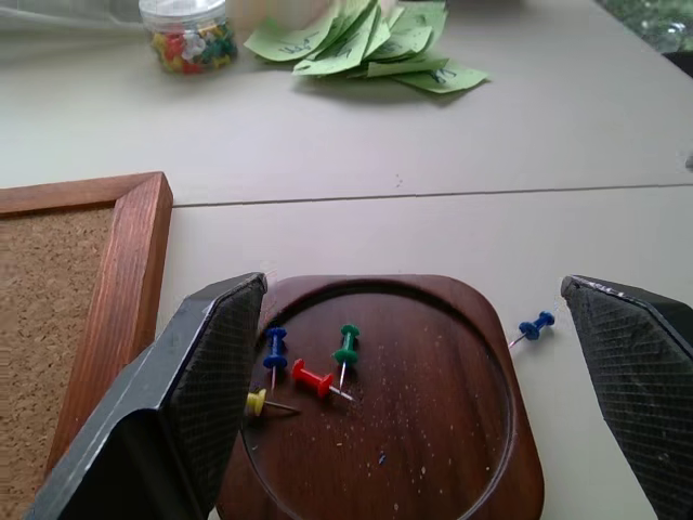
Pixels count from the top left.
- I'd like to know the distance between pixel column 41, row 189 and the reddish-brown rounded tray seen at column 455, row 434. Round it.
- about 8 in
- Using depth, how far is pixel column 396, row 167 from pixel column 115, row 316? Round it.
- about 6 in
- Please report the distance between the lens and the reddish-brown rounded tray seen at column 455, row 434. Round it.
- about 5 in
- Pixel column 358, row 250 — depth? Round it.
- about 8 in
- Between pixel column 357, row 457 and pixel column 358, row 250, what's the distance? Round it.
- about 4 in
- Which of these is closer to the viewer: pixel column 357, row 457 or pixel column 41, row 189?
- pixel column 357, row 457
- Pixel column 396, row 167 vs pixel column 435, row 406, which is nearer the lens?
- pixel column 435, row 406
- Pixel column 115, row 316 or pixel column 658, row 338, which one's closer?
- pixel column 658, row 338
